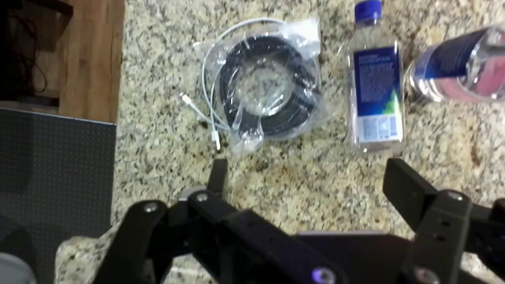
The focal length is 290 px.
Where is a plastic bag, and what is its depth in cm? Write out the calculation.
Position in the image: (262, 77)
Edge pixels: (206, 99), (320, 73)
Size in the image = √((320 - 206)² + (99 - 73)²) = 117 px
True size ≈ 16.1 cm
Distance = focal length · true size / size in the image = 290 · 16.1 / 117 = 39.9 cm
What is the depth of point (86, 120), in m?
1.312
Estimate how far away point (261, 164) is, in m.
0.420
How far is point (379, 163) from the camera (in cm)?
40.9
